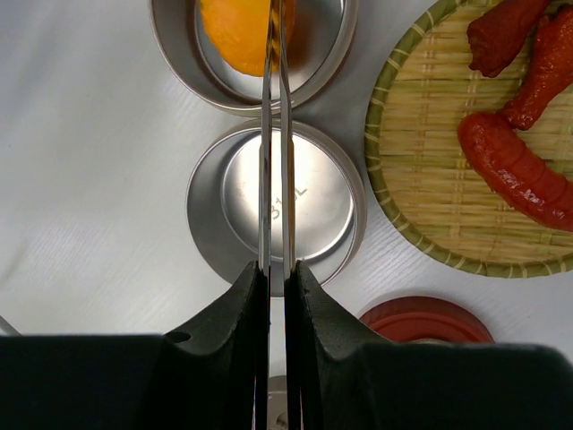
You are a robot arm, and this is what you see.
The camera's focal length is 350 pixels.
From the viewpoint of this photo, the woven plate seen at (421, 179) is 22.6 cm away.
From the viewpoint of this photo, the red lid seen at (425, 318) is 25.2 cm away.
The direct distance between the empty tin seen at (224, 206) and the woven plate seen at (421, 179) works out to 14.1 cm.
